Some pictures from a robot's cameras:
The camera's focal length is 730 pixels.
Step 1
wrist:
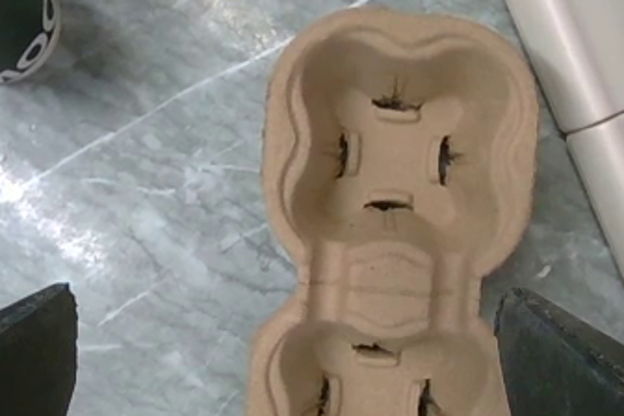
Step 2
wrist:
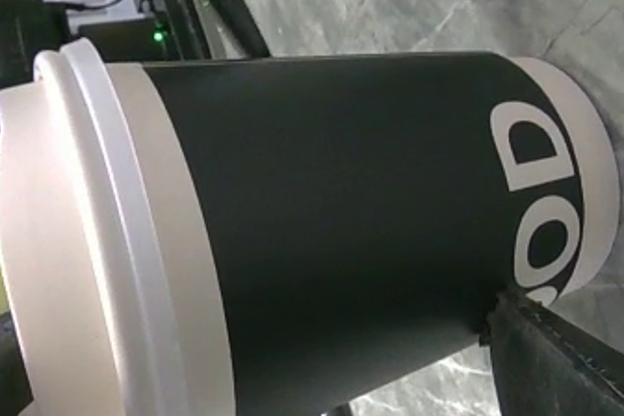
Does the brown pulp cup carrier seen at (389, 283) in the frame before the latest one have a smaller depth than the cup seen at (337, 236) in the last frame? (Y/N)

N.

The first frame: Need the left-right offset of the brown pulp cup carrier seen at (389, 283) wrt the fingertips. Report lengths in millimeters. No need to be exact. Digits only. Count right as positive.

34

